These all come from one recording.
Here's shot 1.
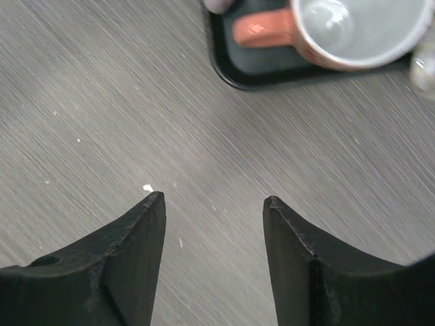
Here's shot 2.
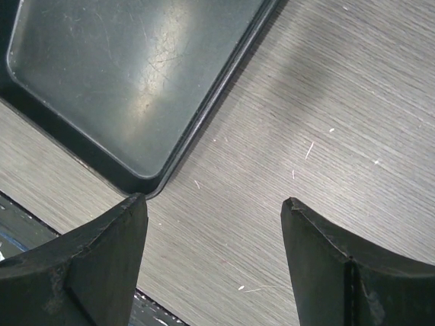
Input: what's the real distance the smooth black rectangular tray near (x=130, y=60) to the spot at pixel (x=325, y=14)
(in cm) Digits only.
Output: 17.5
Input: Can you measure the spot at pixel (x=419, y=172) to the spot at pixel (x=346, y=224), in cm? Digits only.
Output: 7.3
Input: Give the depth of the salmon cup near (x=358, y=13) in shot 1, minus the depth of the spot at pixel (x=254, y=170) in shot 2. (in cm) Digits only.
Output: -7.9
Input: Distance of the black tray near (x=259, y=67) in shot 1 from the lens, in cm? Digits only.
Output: 29.7
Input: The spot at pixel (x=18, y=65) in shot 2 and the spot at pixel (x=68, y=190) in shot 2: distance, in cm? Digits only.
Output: 14.8
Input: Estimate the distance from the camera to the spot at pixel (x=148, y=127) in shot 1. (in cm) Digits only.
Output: 31.7
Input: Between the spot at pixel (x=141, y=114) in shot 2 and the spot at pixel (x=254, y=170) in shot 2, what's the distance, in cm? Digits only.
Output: 12.2
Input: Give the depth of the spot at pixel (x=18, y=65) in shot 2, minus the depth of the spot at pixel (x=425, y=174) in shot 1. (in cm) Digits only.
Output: 4.7
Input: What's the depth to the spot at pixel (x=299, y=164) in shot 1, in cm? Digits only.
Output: 31.4
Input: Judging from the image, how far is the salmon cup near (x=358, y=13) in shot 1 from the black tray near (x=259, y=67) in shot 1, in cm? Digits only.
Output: 9.5
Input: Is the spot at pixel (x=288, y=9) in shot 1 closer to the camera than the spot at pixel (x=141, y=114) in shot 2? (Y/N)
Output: Y.
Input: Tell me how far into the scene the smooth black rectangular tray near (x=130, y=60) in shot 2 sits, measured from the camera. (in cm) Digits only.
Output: 30.8
